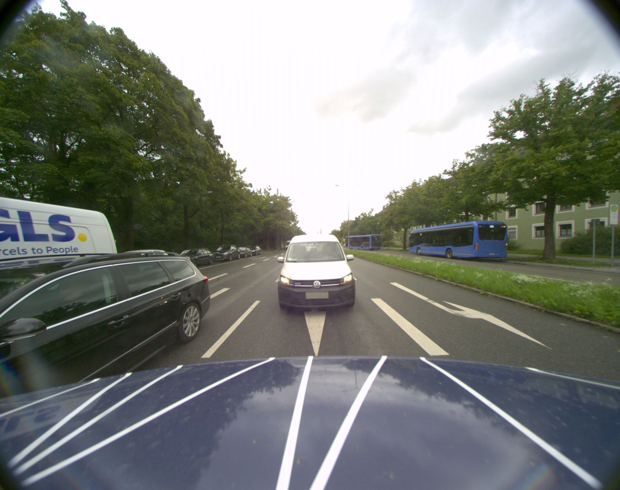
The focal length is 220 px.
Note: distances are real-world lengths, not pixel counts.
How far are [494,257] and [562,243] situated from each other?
10706mm

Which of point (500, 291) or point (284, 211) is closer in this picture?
point (500, 291)

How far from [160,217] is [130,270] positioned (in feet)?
105

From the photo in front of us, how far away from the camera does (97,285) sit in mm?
2307

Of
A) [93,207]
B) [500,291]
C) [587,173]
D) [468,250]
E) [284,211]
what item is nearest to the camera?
[500,291]

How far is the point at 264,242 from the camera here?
62.8 metres

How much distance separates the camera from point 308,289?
4.46 meters

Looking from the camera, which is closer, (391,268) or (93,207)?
(391,268)

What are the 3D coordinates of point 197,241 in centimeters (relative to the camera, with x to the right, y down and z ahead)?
(-1680, -91, 3214)

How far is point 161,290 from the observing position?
10.2 feet

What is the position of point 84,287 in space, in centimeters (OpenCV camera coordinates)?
(-227, 40, 218)

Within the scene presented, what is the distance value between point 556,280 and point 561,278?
81 cm

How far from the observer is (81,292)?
2.16 meters

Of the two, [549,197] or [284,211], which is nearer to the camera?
[549,197]

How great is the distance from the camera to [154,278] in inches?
122

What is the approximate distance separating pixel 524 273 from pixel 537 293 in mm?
8380

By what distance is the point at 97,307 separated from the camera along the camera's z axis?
2230 millimetres

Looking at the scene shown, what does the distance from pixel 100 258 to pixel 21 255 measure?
4.97 ft

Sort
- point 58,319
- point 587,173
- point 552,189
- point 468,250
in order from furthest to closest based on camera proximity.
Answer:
point 468,250
point 552,189
point 587,173
point 58,319

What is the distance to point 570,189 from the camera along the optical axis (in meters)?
12.6

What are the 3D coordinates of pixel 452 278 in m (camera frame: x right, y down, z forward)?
(4.74, 1.04, 7.30)

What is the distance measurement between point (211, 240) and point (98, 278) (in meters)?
36.3

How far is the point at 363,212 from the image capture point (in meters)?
65.3
